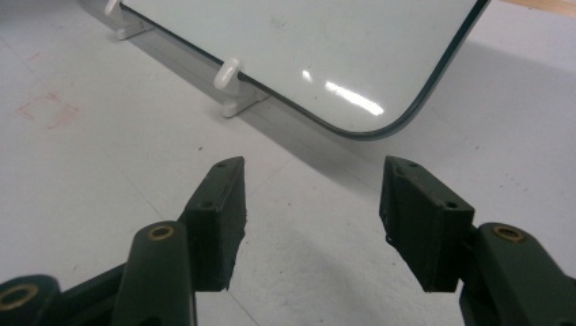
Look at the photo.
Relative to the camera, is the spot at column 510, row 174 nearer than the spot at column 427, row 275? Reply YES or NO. NO.
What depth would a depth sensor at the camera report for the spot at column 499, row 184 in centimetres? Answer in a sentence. The camera is separated from the spot at column 499, row 184 by 16.9 centimeters.
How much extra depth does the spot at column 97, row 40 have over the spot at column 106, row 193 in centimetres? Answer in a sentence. Relative to the spot at column 106, row 193, the spot at column 97, row 40 is further back by 11.5 centimeters.
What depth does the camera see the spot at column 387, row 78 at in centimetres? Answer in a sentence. The spot at column 387, row 78 has a depth from the camera of 14.8 centimeters.
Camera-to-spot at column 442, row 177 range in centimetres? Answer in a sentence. The estimated depth of the spot at column 442, row 177 from the camera is 17.3 centimeters.
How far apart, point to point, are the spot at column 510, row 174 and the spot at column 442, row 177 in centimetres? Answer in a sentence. Measured point to point, the spot at column 510, row 174 and the spot at column 442, row 177 are 4.0 centimeters apart.
